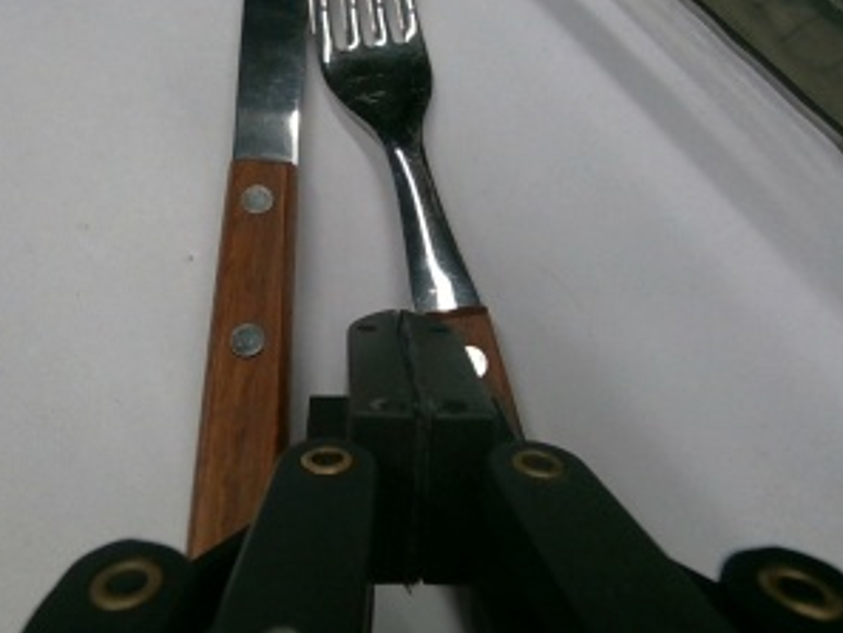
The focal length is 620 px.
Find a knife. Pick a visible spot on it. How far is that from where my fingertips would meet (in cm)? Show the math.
Where the fingertips would meet: at (383, 351), depth ~ 11.2 cm
Knife: at (245, 398), depth ~ 9.1 cm
Forward = object depth - fingertip depth = 9.1 - 11.2 = -2.1 cm
Right of the fingertips ~ -2.2 cm
Down from the fingertips ~ 0.6 cm
Distance = sqrt(forward**2 + right**2 + down**2) = sqrt((-2.1)**2 + (-2.2)**2 + 0.6**2) = 3.1 cm
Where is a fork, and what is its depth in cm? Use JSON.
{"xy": [373, 61], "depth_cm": 13.4}
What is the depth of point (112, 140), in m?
0.13
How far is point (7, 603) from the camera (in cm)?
9.9
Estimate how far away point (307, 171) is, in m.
0.13
